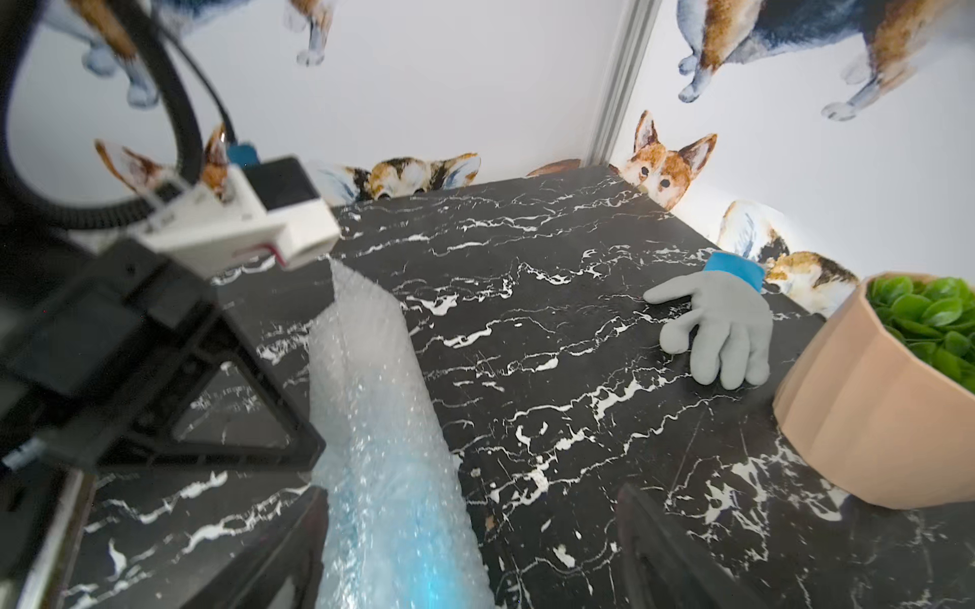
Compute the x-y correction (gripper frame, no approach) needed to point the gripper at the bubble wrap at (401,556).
Left: 3.8cm, down: 9.6cm
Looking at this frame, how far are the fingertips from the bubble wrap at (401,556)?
Approximately 11.1cm
